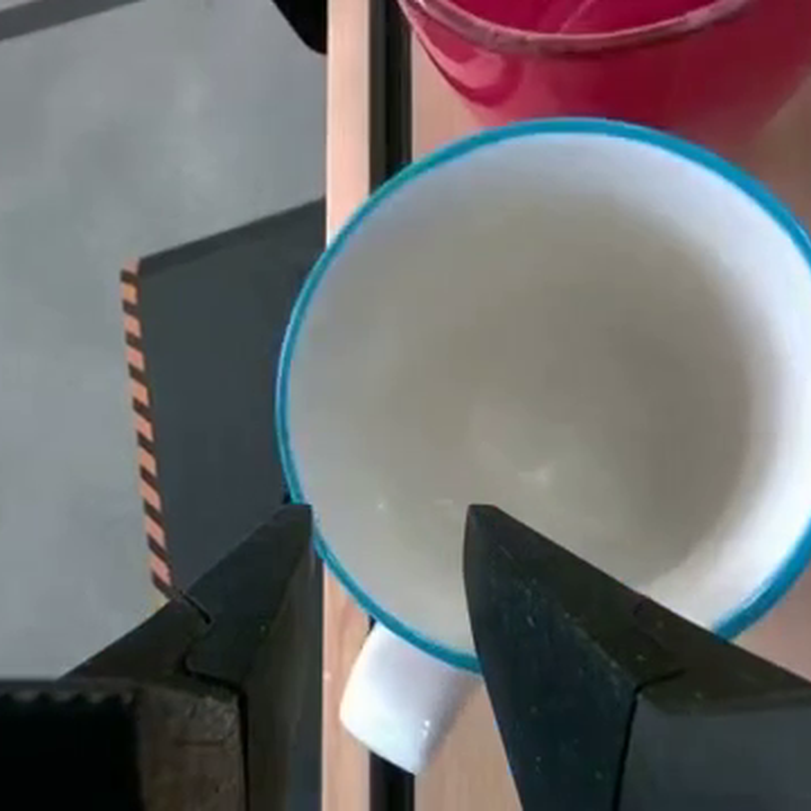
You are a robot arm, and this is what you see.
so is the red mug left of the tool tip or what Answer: No.
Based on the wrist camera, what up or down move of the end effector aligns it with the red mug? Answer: 68 mm up.
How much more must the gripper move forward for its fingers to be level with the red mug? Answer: 33 mm.
